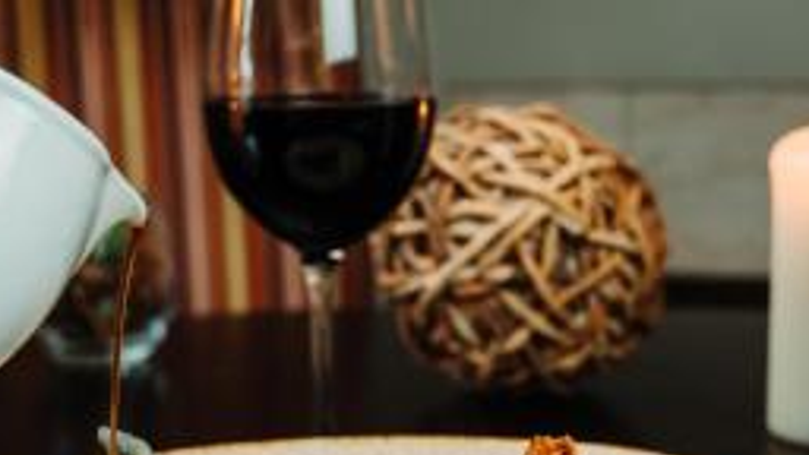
What's the depth to the wicker ball ornament at (523, 251)? -> Roughly 94.9 cm.
Depth-wise, the spot at pixel (112, 203) or the spot at pixel (500, 213): which comes first? -> The spot at pixel (112, 203).
Quick one: depth of the spot at pixel (804, 197)? -> Roughly 91.0 cm.
What depth does the camera see the spot at pixel (323, 143) at? -> Roughly 88.4 cm.
Q: distance between the spot at pixel (500, 213) and the spot at pixel (804, 197)? -> Roughly 11.2 cm.
